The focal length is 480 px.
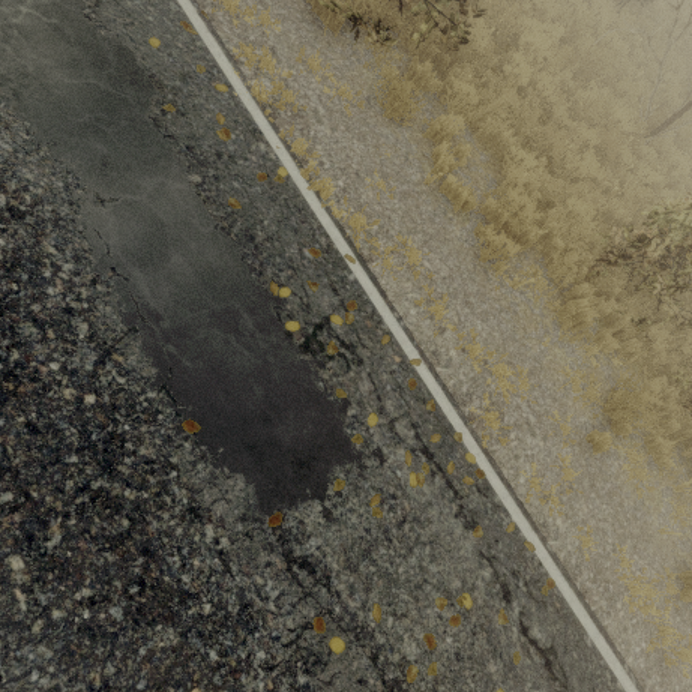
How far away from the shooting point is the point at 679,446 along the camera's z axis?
24.6 feet

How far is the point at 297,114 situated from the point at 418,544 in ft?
17.9

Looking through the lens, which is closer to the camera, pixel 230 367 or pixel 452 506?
pixel 230 367

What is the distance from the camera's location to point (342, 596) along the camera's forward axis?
4.19 metres

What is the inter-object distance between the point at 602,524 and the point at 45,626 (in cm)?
617

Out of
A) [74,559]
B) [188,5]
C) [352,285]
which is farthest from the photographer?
[188,5]

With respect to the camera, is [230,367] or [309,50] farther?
[309,50]

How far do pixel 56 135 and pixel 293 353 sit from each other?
2.97 metres

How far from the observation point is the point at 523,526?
539 centimetres

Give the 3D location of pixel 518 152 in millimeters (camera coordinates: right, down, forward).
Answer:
(2787, -3089, 7788)

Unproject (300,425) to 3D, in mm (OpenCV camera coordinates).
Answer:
(-428, 781, 4640)

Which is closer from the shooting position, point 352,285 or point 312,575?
point 312,575

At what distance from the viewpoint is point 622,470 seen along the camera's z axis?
662 cm

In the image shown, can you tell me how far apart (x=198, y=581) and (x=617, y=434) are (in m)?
5.96

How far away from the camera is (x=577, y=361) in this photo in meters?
7.05

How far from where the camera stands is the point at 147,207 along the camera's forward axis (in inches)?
189

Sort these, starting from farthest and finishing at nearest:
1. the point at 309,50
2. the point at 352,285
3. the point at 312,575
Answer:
1. the point at 309,50
2. the point at 352,285
3. the point at 312,575

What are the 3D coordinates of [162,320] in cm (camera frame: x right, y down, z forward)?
(-165, -22, 445)

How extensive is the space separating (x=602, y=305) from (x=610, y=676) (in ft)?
17.1

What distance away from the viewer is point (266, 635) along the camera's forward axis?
3829mm

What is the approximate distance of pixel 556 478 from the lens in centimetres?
607

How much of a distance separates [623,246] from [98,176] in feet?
27.5

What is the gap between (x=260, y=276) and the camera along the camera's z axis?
5.08m
